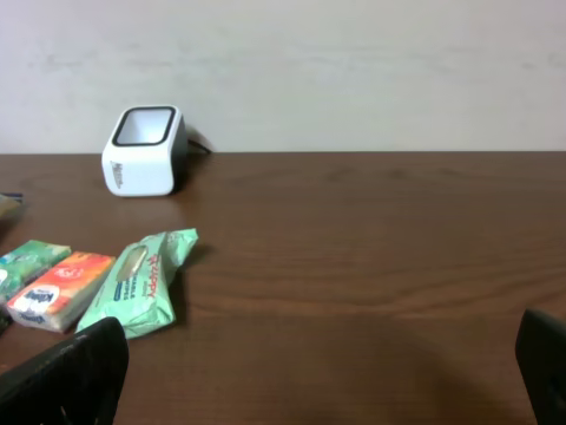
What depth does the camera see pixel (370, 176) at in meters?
0.529
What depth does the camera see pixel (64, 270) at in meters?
0.351
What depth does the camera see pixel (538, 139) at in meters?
0.569
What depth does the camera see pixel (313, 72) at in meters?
0.551
